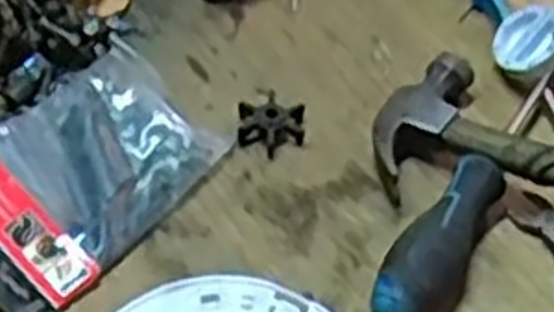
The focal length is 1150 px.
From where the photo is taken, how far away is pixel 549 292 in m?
0.582

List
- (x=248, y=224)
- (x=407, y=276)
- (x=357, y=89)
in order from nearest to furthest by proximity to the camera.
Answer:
(x=407, y=276) < (x=248, y=224) < (x=357, y=89)

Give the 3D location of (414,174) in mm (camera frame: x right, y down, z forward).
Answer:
(76, 10, 635)

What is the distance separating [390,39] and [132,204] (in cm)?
20.9

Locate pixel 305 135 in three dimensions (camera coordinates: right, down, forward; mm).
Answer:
(16, -11, 647)

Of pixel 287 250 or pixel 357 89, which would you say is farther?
pixel 357 89

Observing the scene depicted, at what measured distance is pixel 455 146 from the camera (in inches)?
24.47

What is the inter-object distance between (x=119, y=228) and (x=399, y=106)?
6.64 inches

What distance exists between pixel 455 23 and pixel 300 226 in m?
0.198

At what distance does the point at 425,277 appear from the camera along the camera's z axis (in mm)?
548

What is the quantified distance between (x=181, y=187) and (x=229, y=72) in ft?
0.332

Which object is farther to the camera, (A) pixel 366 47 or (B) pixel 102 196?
(A) pixel 366 47

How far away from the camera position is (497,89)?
683 millimetres

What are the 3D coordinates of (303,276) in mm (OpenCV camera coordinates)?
(14, 61, 585)

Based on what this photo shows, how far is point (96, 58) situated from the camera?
659 millimetres

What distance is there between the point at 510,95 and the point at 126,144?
23.2 cm

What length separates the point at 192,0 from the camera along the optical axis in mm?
721

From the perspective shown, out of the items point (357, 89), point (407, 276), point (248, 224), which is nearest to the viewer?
point (407, 276)

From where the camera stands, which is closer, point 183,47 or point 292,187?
point 292,187

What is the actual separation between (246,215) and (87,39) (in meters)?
0.141

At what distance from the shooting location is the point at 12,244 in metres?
0.564

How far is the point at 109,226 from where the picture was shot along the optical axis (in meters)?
0.586

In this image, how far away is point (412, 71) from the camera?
0.688 metres
